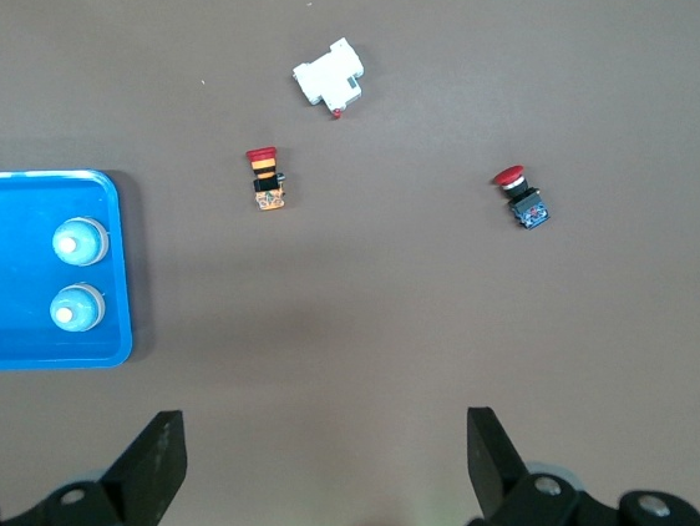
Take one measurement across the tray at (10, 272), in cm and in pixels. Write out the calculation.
Real span ≈ 26.4 cm
Opposite edges: (39, 171), (44, 367)
Span in pixels = sqrt((44 - 39)^2 + (367 - 171)^2) = 196 px
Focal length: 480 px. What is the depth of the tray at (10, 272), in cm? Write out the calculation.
Depth = focal length * real span / span in pixels = 480 * 26.4 / 196 = 64.7 cm
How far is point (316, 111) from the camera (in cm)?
62.1
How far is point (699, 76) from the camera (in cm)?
60.8
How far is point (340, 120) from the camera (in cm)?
62.2
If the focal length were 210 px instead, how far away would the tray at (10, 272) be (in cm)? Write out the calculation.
Depth = focal length * real span / span in pixels = 210 * 26.4 / 196 = 28.3 cm
